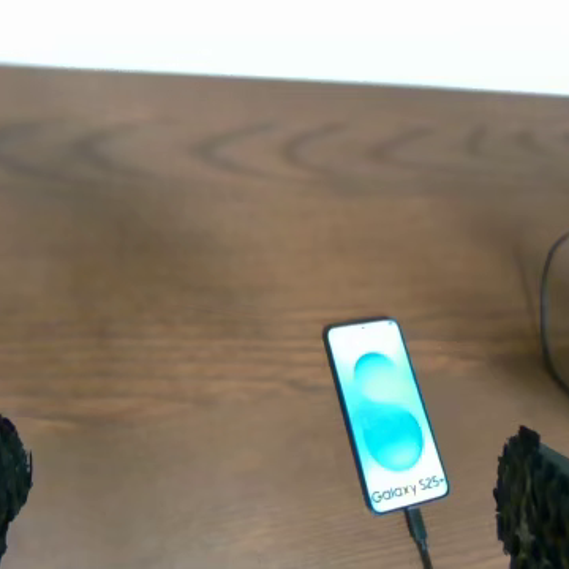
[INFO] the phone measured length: 15.9 centimetres.
